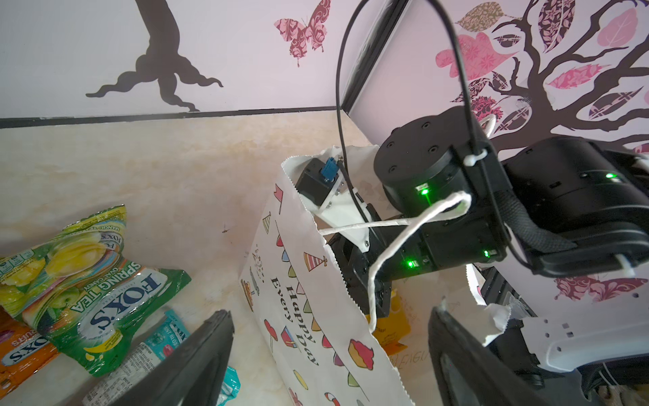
**Question:** So how far away from us is pixel (94,33) in this picture?
Options: 1781 millimeters | 641 millimeters | 1069 millimeters | 385 millimeters
**Answer:** 385 millimeters

**Question:** Is pixel (354,346) less than 220 millimeters out from the lens?
Options: Yes | No
**Answer:** Yes

**Question:** Has pixel (375,58) got more than 1600 millimeters of space between it and the camera?
Options: No | Yes
**Answer:** No

**Question:** distance camera pixel (96,144)
Options: 693 millimeters | 241 millimeters | 408 millimeters
**Answer:** 408 millimeters

**Question:** Estimate depth: pixel (567,221).
Options: 277 millimeters | 70 millimeters | 36 millimeters | 140 millimeters
**Answer:** 140 millimeters

**Question:** Which is farther away in this picture, pixel (260,29) or pixel (233,393)?
Options: pixel (260,29) | pixel (233,393)
**Answer:** pixel (260,29)

**Question:** Based on this photo, what's the distance between pixel (354,346) and pixel (96,144)?
Options: 331 millimeters | 205 millimeters | 534 millimeters
**Answer:** 534 millimeters

